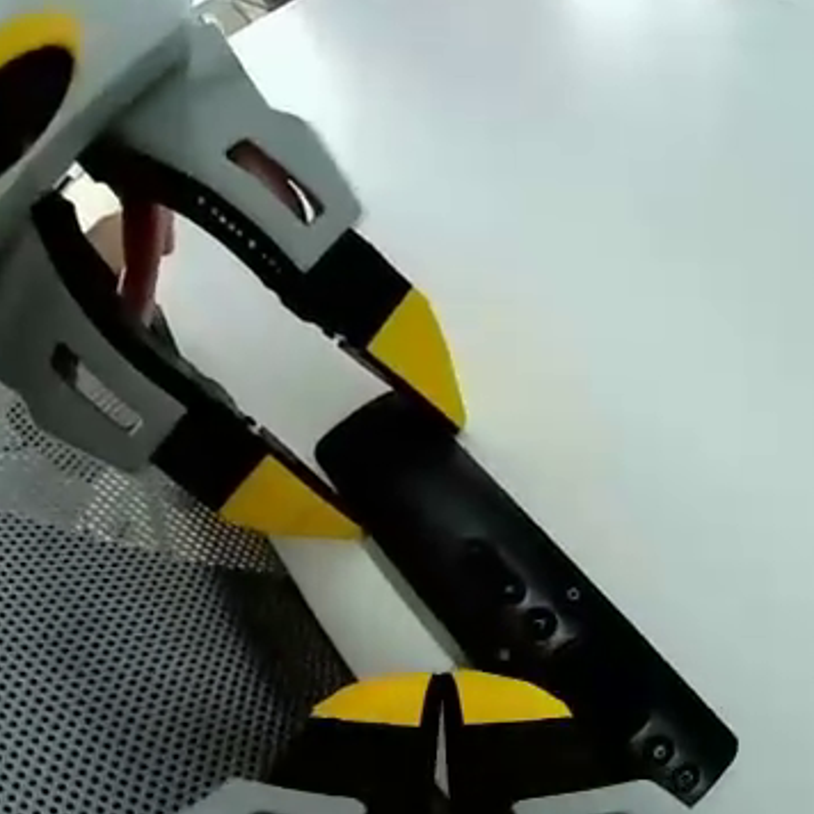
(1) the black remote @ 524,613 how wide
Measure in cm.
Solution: About 3.9cm
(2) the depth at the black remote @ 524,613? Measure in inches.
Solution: About 4.9in
